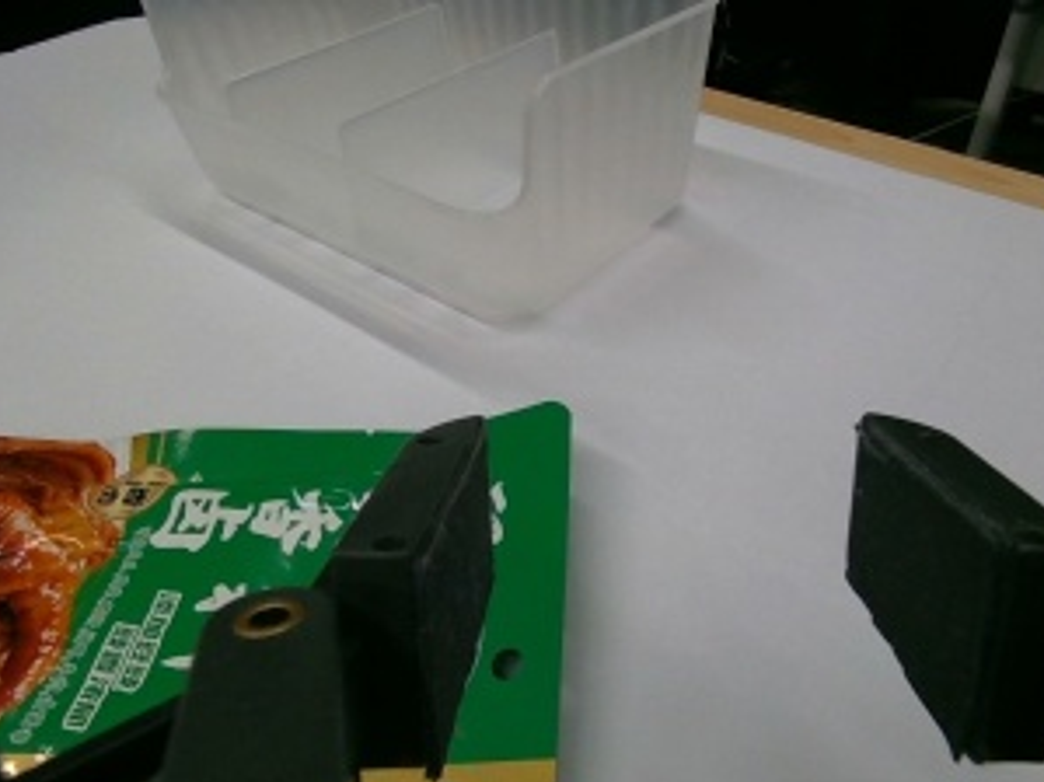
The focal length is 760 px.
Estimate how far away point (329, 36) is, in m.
0.40
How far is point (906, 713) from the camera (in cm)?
18.6
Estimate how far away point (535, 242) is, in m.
0.27
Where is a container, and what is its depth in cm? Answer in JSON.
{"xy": [455, 130], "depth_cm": 32.3}
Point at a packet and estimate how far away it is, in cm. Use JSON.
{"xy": [61, 549], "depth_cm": 21.0}
